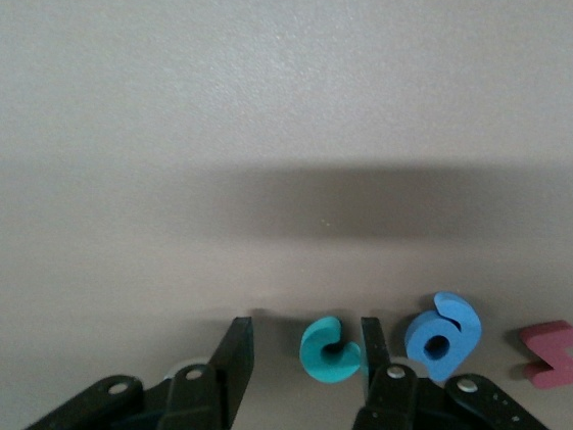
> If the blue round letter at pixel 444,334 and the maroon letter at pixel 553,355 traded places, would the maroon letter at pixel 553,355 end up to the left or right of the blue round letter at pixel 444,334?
left
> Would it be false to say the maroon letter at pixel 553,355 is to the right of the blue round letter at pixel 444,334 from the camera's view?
no
